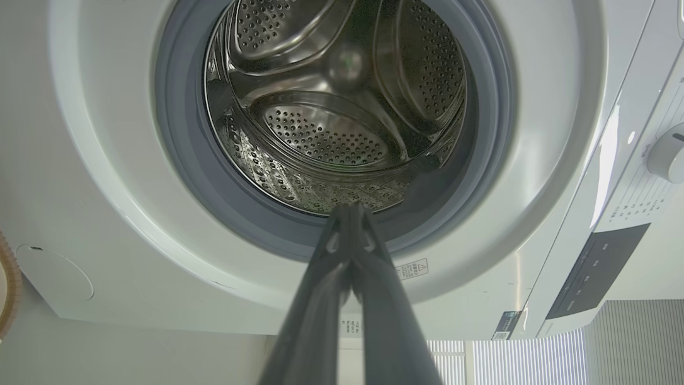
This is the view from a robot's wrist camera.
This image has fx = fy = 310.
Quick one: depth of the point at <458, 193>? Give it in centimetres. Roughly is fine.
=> Approx. 33 cm
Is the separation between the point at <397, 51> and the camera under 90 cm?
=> Yes
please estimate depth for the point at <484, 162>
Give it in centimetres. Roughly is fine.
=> Approx. 31 cm
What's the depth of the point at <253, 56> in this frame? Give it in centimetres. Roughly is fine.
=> Approx. 64 cm
